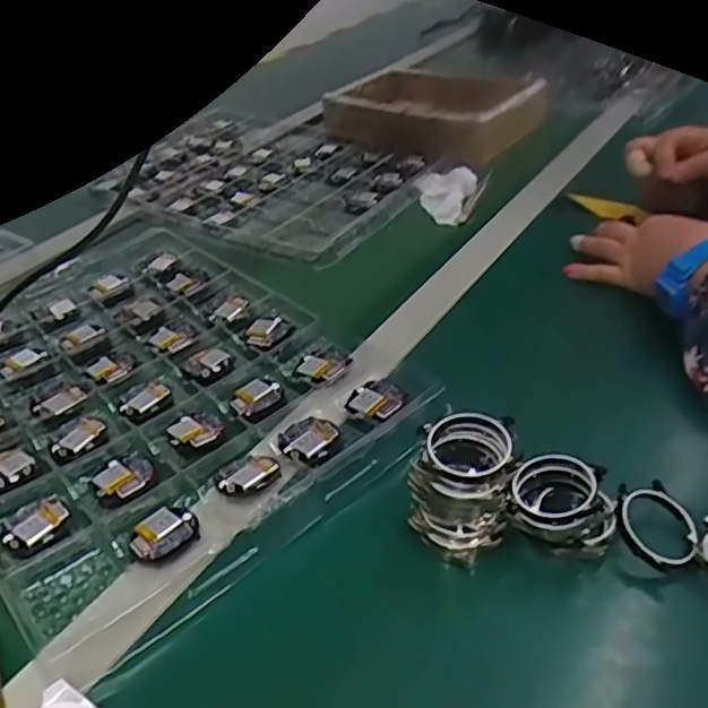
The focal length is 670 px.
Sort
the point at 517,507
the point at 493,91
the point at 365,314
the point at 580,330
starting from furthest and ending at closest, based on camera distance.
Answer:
the point at 493,91 > the point at 365,314 > the point at 580,330 > the point at 517,507

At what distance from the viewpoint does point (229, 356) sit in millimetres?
563

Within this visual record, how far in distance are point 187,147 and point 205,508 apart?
0.67 metres

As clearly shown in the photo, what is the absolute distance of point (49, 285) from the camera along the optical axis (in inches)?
27.34

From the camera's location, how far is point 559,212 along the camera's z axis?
2.365 feet

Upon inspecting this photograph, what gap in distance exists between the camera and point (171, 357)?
57.9cm

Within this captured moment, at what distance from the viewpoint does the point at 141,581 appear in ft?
1.28

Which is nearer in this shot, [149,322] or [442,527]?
[442,527]

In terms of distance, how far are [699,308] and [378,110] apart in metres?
0.59

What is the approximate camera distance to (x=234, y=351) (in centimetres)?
57.4

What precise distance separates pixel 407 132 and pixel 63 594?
732 millimetres

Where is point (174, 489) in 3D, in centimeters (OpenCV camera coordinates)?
(-11.9, 9.0, 44.9)

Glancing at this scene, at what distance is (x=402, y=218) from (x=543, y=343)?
27.4 cm

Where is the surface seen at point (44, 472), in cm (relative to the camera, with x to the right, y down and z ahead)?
(-22.0, 8.4, 47.9)

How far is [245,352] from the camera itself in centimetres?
57.1

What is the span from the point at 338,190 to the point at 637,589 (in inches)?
22.71

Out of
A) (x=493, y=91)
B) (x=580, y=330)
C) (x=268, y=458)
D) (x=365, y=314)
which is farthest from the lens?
(x=493, y=91)

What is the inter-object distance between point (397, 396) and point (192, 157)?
0.58 metres

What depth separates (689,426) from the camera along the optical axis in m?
0.49

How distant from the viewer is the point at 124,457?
0.48m

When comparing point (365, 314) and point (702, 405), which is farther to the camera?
point (365, 314)

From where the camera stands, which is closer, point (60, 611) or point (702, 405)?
point (60, 611)

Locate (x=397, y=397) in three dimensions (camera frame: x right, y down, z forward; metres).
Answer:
(0.032, 0.032, 0.493)
